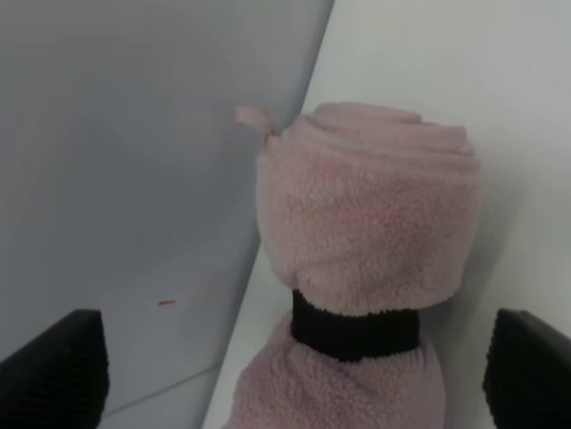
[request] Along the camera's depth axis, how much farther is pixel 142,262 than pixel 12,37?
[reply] 10.6 cm
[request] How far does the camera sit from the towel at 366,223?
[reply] 20.5 cm
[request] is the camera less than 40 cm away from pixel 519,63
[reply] yes
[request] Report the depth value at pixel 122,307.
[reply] 29.8 cm
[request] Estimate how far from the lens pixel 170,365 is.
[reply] 36.0 cm
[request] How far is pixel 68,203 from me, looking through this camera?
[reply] 23.7 cm
